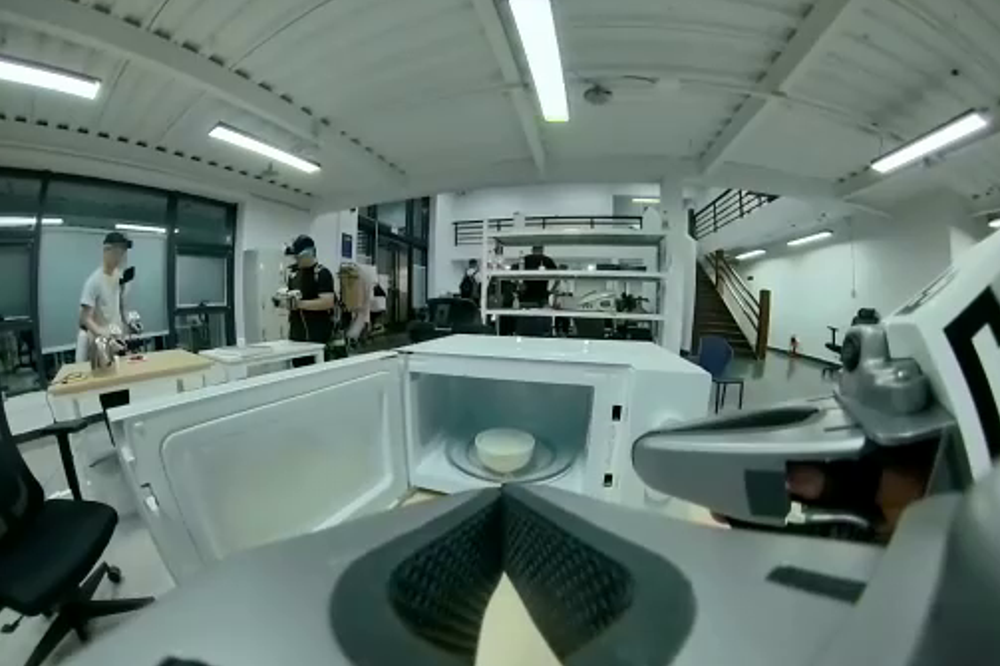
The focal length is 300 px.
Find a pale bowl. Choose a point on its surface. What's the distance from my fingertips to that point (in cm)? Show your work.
Where the fingertips would meet: pixel (521, 476), depth ≈ 11.0 cm
Pale bowl: pixel (505, 452), depth ≈ 46.3 cm
Ahead = object depth - fingertip depth = 46.3 - 11.0 = 35.3 cm
Right of the fingertips ≈ 0.0 cm
Down from the fingertips ≈ 12.8 cm
Total distance = √(ahead² + right² + down²) = √(35.3² + 0.0² + 12.8²) = 37.5 cm
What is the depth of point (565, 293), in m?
3.53
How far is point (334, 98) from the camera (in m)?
2.01
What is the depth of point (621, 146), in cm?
291.3
